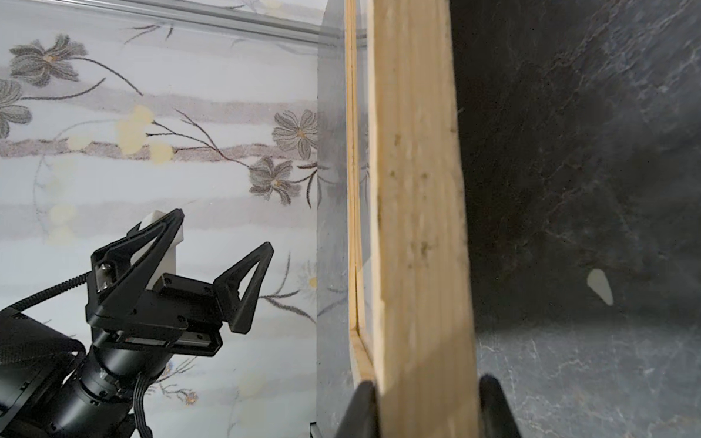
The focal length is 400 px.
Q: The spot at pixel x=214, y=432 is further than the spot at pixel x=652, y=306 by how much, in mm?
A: 667 millimeters
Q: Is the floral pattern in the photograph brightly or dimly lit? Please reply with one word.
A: Brightly
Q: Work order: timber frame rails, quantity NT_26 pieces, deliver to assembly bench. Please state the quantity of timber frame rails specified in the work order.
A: NT_26 pieces
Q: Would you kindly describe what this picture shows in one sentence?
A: The picture shows a light-coloured piece of wood beside a dark marbled surface, with a black robotic gripper in front of a flower-patterned background.
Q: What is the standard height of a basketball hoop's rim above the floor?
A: The rim of a standard basketball hoop is 10 feet, or about 3.05 metres, above the floor.
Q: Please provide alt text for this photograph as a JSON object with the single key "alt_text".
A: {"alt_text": "A pale wooden bar between dark gripper fingers, with a black robotic arm and a floral-patterned backdrop to the left"}
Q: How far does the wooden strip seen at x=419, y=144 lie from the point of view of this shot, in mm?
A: 84 millimeters
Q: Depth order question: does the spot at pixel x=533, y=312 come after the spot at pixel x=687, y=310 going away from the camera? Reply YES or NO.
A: YES
